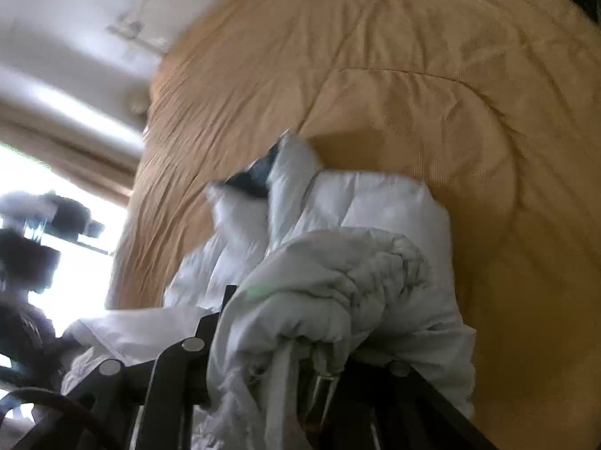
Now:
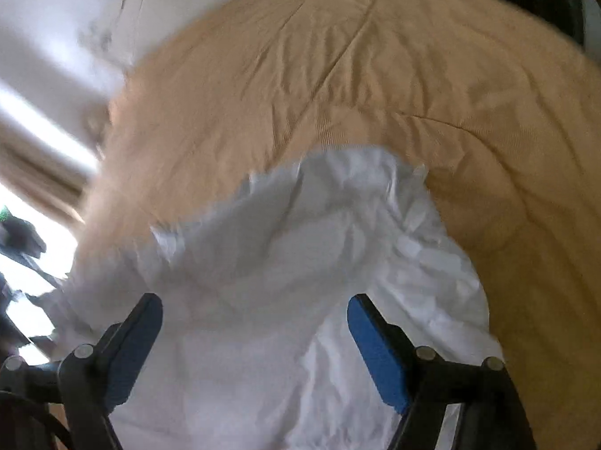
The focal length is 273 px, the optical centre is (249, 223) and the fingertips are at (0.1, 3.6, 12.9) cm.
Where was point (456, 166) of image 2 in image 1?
[449, 112]
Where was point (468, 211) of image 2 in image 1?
[459, 151]
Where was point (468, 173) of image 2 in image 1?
[459, 118]
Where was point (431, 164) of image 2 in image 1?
[429, 113]
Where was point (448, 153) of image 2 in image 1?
[442, 102]
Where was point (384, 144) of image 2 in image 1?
[390, 99]
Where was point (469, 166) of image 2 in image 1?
[460, 112]
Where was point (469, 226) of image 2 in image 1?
[459, 165]
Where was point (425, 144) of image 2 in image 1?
[424, 96]
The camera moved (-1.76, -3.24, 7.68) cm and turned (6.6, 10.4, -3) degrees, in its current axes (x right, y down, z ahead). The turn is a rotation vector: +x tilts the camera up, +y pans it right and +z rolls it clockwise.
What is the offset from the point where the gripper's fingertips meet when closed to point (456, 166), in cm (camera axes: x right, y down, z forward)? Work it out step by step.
Same point in image 1: (449, 112)
Lens distortion: too large to triangulate
Estimated depth ~ 22.4 cm
Right of the camera ~ 22.1 cm
Down from the camera ~ -6.0 cm
From the fingertips = (right, down, depth) - fingertips = (22.1, -6.0, 22.4) - (0.1, 3.6, 12.9) = (22.0, -9.6, 9.5) cm
Between the fingers? no
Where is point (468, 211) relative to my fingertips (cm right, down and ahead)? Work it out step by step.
Same point in image 1: (459, 151)
Lens distortion: noticeable, but triangulation still works here
Without the rotation = (459, 151) rotated by (-6.6, -10.4, 3) degrees = (388, 198)
Parallax in x = 388 - 468 = -80 px
Pixels from centre = 388 - 249 = 139 px
Depth = (focal length * move right - pixels from centre * move ahead) / parallax = (273 * (-1.76) - 139 * 7.68) / (-80) = (-480.48 - 1067.52) / (-80) = -1548 / (-80) = 19.4 cm
Right of the camera ~ 20.5 cm
Down from the camera ~ -1.1 cm
From the fingertips = (right, down, depth) - fingertips = (20.5, -1.1, 19.4) - (0.1, 3.6, 12.9) = (20.4, -4.7, 6.5) cm
Between the fingers? no
